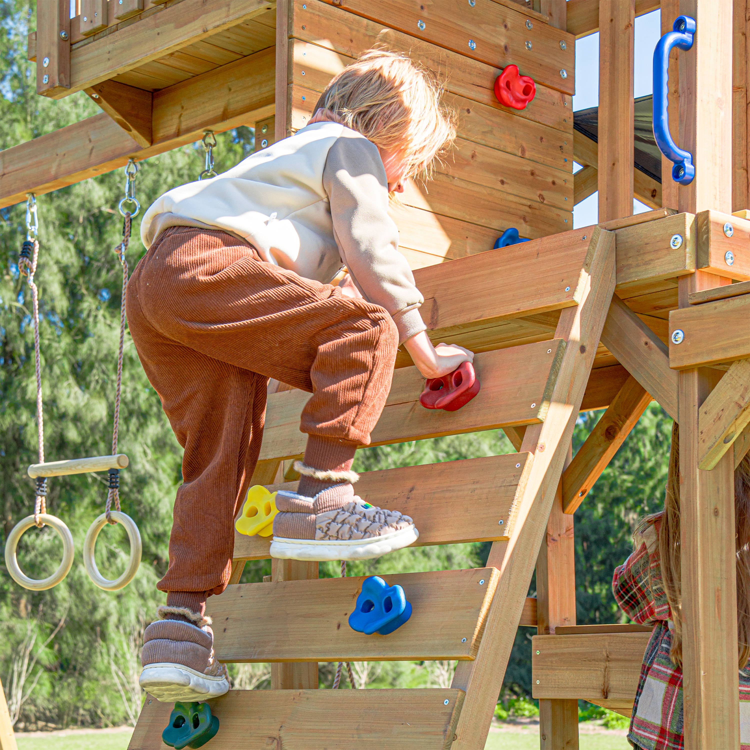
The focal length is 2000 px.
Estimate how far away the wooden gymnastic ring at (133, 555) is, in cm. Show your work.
Endpoints: (112, 511), (112, 590)
Actual size ≈ 27.7 cm
Size in pixels = 590 − 511 = 79 px
Distance from the camera = focal length × actual size / size in pixels = 2000 × 27.7 / 79 = 701.3 cm
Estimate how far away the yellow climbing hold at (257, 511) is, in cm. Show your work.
Endpoints: (264, 486), (249, 535)
Actual size ≈ 15.0 cm
Size in pixels = √((264 − 249)² + (535 − 486)²) = 51 px
Distance from the camera = focal length × actual size / size in pixels = 2000 × 15.0 / 51 = 588.2 cm
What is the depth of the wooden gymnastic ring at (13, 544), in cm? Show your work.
Endpoints: (39, 513), (39, 590)
Actual size ≈ 29.5 cm
Size in pixels = 590 − 513 = 77 px
Distance from the camera = focal length × actual size / size in pixels = 2000 × 29.5 / 77 = 766.2 cm
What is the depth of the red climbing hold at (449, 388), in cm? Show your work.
Endpoints: (420, 404), (476, 378)
Actual size ≈ 16.5 cm
Size in pixels = √((476 − 420)² + (404 − 378)²) = 62 px
Distance from the camera = focal length × actual size / size in pixels = 2000 × 16.5 / 62 = 532.3 cm
